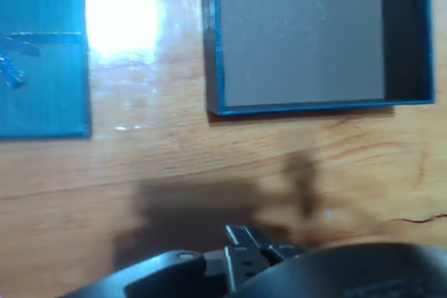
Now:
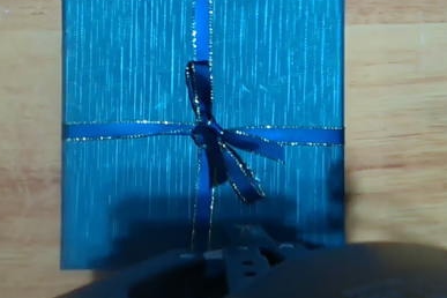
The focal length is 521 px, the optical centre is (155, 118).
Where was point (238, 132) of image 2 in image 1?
[4, 37]
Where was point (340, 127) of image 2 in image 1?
[79, 33]
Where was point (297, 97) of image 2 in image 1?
[47, 10]
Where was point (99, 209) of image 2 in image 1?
out of view
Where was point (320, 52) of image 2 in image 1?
out of view
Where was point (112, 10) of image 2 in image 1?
out of view
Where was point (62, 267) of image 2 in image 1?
out of view
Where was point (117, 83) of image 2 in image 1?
out of view
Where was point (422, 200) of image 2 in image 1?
[158, 88]
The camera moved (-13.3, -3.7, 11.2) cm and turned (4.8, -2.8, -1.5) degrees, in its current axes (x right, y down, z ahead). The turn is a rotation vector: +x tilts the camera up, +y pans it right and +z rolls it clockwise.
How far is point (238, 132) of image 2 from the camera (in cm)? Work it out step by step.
Same point in image 1: (4, 37)
Lens distortion: small
Without the rotation = (4, 37) rotated by (-4.8, 2.8, 1.5) degrees = (34, 78)
Disparity in x = 34 - 238 = -204 px
Pixels from centre = 34 - 155 = -121 px
Depth = (focal length × move right - pixels from centre × move ahead) / disparity = (521 × (-13.3) - (-121) × 11.2) / (-204) = (-6929.3 - (-1355.2)) / (-204) = -5574.1 / (-204) = 27.3 cm
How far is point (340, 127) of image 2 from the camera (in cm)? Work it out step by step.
Same point in image 1: (79, 33)
Lens distortion: small
Without the rotation = (79, 33) rotated by (-4.8, 2.8, 1.5) degrees = (107, 76)
Disparity in x = 107 - 340 = -233 px
Pixels from centre = 107 - 155 = -48 px
Depth = (focal length × move right - pixels from centre × move ahead) / disparity = (521 × (-13.3) - (-48) × 11.2) / (-233) = (-6929.3 - (-537.6)) / (-233) = -6391.7 / (-233) = 27.4 cm
